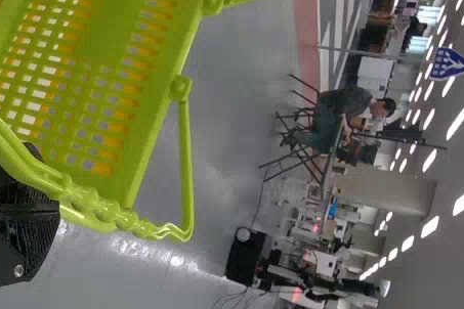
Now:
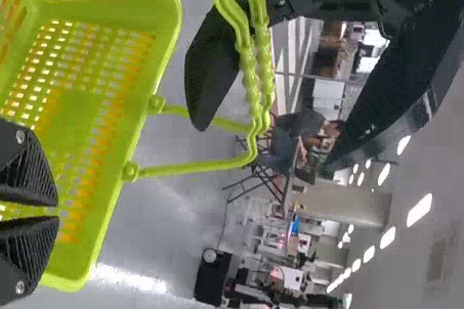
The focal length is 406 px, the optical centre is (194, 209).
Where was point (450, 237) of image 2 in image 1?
out of view
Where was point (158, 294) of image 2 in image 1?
[189, 269]
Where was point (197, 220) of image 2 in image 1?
[231, 197]
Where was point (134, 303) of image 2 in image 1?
[165, 277]
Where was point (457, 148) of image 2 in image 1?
out of view
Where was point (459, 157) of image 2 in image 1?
out of view
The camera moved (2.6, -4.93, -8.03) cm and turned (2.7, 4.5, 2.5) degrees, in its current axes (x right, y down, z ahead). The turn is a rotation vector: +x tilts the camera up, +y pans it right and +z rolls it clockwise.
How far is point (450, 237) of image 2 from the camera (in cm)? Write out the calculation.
In image 1: out of view, so can't triangulate
Depth ≈ 481.5 cm
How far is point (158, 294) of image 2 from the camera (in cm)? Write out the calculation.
In image 1: (189, 269)
Lens distortion: small
Corrected for the turn = (189, 269) rotated by (-2.7, -4.5, -2.5) degrees = (160, 290)
Parallax in y = 290 − 294 = -4 px, too small to triangulate
Depth ≈ 338.4 cm
